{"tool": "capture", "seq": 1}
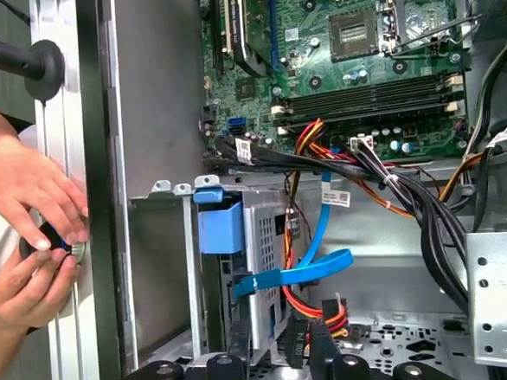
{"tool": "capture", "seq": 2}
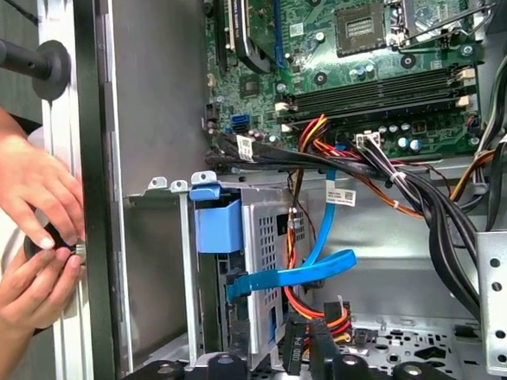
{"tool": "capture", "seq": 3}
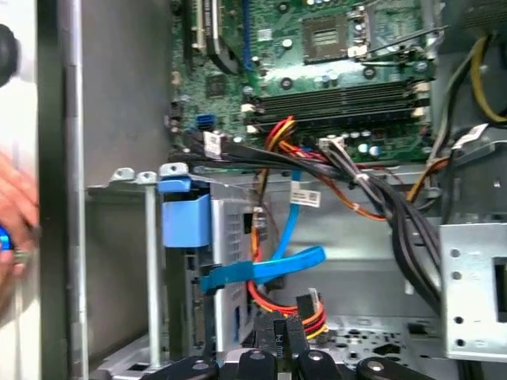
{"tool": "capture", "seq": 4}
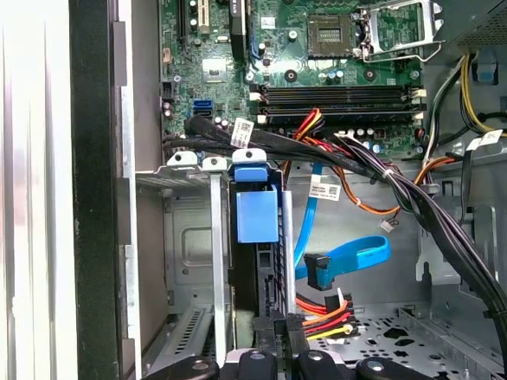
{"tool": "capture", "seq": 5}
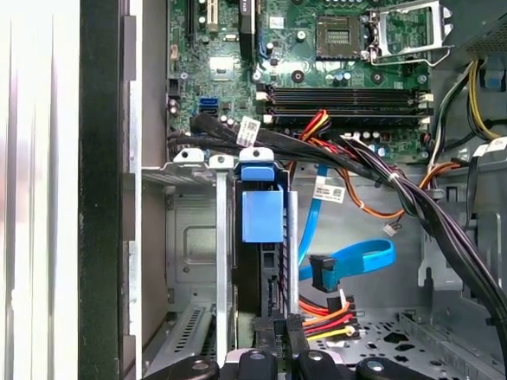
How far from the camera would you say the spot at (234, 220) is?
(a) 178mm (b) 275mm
a
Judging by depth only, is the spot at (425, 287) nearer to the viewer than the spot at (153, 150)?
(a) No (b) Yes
a
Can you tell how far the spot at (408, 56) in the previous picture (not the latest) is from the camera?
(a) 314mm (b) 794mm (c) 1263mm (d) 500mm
a
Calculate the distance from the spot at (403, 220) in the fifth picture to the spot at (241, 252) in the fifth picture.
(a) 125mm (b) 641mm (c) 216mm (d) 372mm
c
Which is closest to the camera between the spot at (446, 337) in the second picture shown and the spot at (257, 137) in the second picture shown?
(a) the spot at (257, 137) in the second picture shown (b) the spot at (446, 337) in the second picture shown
b
